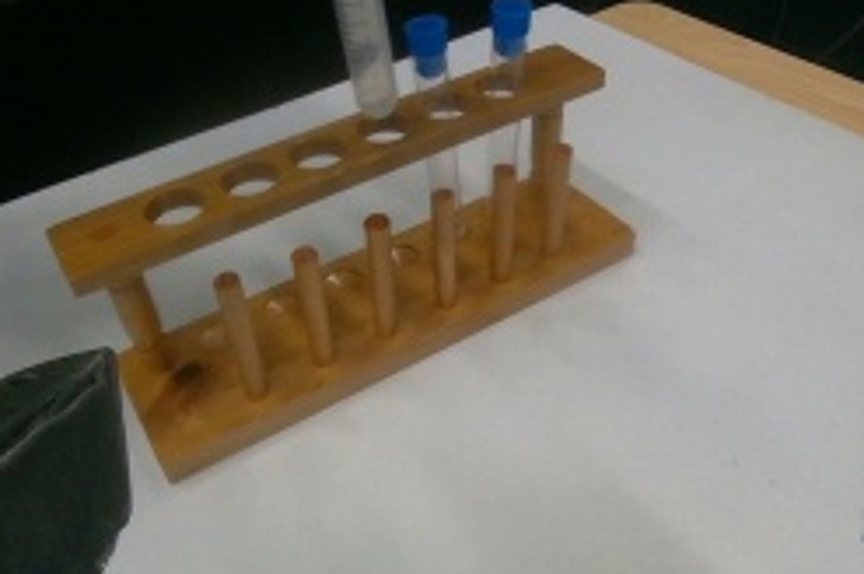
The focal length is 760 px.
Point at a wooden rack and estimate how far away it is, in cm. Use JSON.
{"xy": [232, 376], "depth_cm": 31.4}
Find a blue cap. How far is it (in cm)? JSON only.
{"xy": [428, 29], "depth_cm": 29.3}
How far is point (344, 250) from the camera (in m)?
0.392
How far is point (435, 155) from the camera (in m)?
0.319
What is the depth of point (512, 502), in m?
0.281
